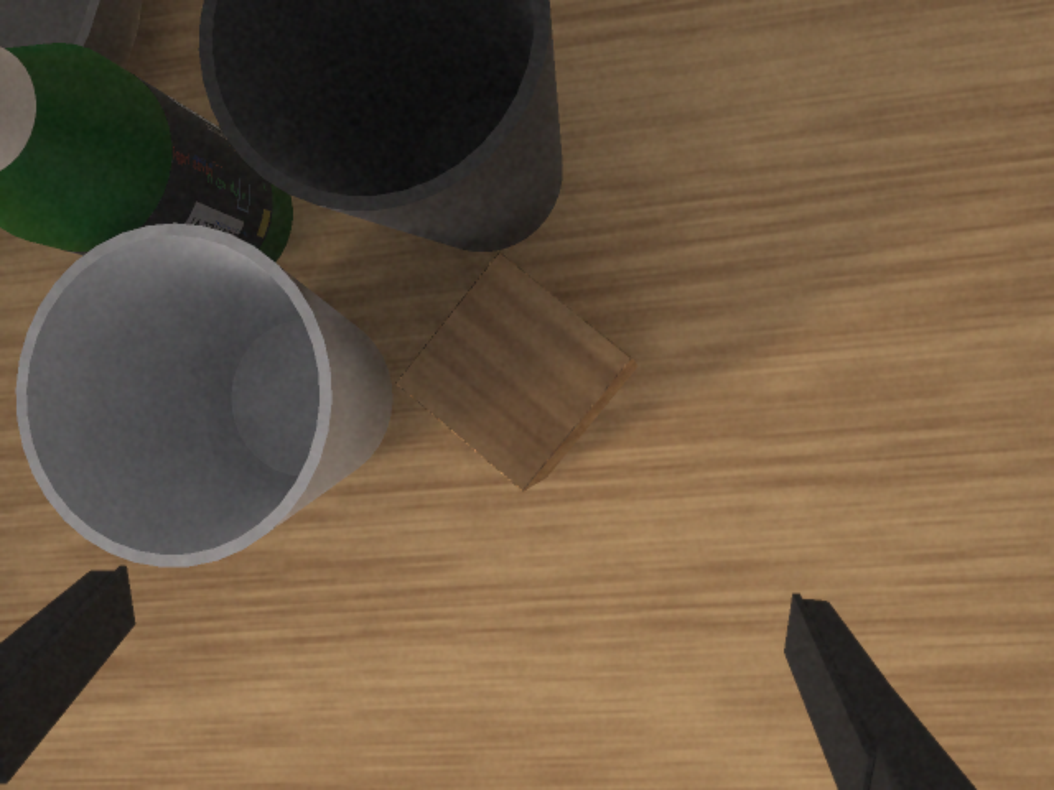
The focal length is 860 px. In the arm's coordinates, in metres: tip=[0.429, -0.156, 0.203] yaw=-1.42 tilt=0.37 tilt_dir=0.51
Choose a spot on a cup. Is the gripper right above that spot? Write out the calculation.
Cup: at (394, 109)
Where the gripper would land: (594, 476)
Error right in the picture ≈ -0.061 m
Error up in the picture ≈ 0.108 m
Picture right, in the arm's axes = (cos(yaw), sin(yaw)) = (cos(-1.42), sin(-1.42)) = (0.150, -0.989)
Picture up, in the arm's axes = (-sin(yaw), cos(yaw)) = (0.989, 0.150)
Move = error right × picture right + error up × picture up = -0.061 × (0.150, -0.989) + 0.108 × (0.989, 0.150) = (0.098, 0.077) m
Goal = tip + move = (0.429, -0.156) + (0.098, 0.077) = (0.527, -0.079) m
Length of the move = √(0.098² + 0.077²) = 0.125 m
Lined up (within 0.02 m)? 0.125 ≥ 0.02, so no
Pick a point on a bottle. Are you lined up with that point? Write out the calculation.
Bottle: at (117, 158)
Where the gripper would land: (594, 476)
Error right in the picture ≈ -0.109 m
Error up in the picture ≈ 0.077 m
Picture right, in the arm's axes = (cos(yaw), sin(yaw)) = (cos(-1.42), sin(-1.42)) = (0.150, -0.989)
Picture up, in the arm's axes = (-sin(yaw), cos(yaw)) = (0.989, 0.150)
Move = error right × picture right + error up × picture up = -0.109 × (0.150, -0.989) + 0.077 × (0.989, 0.150) = (0.060, 0.119) m
Goal = tip + move = (0.429, -0.156) + (0.060, 0.119) = (0.489, -0.037) m
Length of the move = √(0.060² + 0.119²) = 0.133 m
Lined up (within 0.02 m)? 0.133 ≥ 0.02, so no
